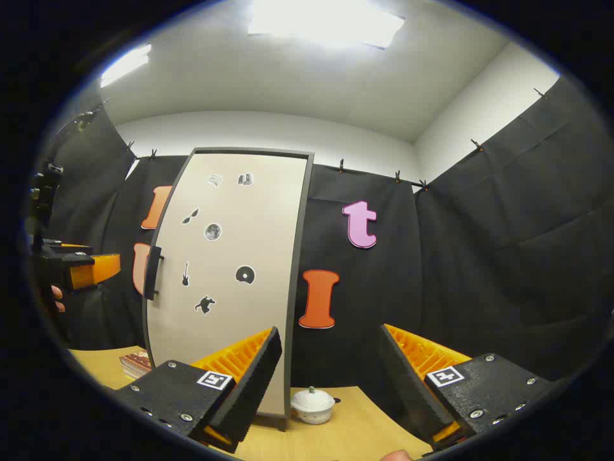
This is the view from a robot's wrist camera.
What is the depth value of the surface at (433, 158)? I need it in m.
=> 1.81
Can you tell if the surface at (433, 129) is closer to the camera than the surface at (344, 201)?
=> no
I'd like the distance from the camera to the surface at (380, 152). I need it in m.
=> 2.16
Which has more distance from the camera: the surface at (249, 315) or the surface at (426, 166)?
=> surface at (426, 166)
Not the pixel distance, the real one: how far is the surface at (433, 129) from the surface at (380, 152)? I need it in m.
=> 0.77
From where this photo was taken, how far away is the surface at (178, 138)? I need it in m.
=> 1.74
Please estimate how far the surface at (426, 166) lies from the surface at (344, 201). I need it in m.
=> 1.50
